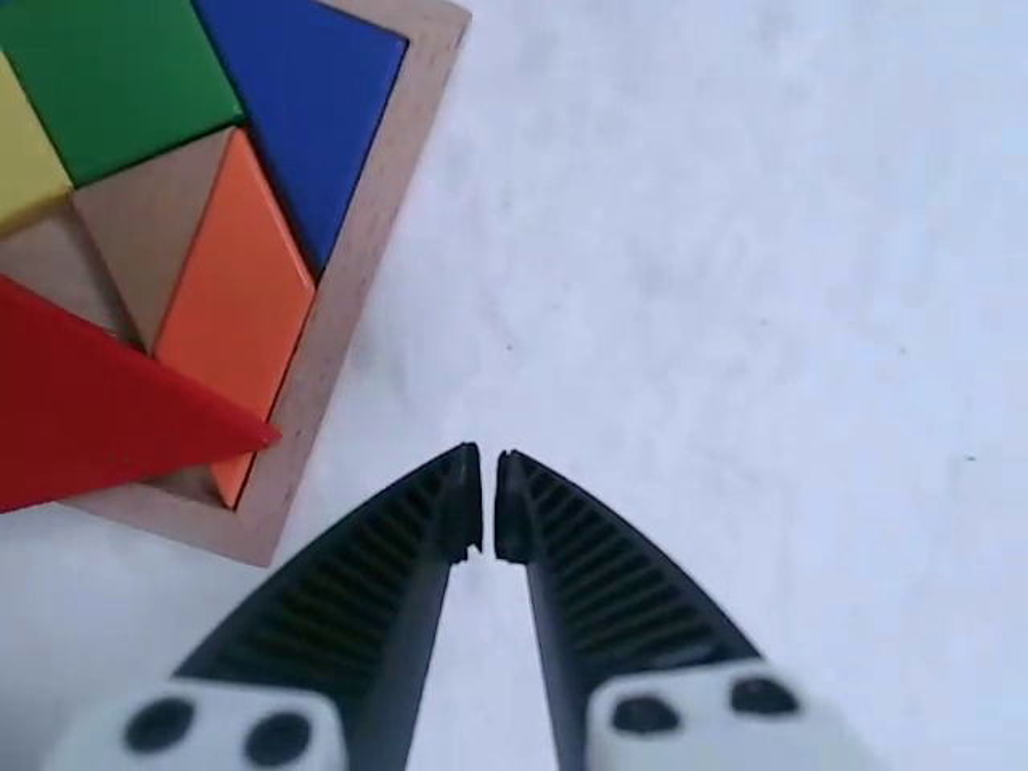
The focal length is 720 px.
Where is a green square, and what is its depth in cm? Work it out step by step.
Position in the image: (122, 79)
Edges: (30, 99), (201, 29)
Size in the image = √((201 − 30)² + (99 − 29)²) = 185 px
Physical size ≈ 3.5 cm
Distance = focal length × physical size / size in the image = 720 × 3.5 / 185 = 13.6 cm
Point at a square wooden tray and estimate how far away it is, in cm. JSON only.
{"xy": [244, 534], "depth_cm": 15.5}
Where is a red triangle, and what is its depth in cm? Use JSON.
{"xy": [98, 416], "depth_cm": 13.9}
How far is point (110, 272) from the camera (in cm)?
14.7
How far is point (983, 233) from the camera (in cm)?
16.7
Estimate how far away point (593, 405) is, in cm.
16.1
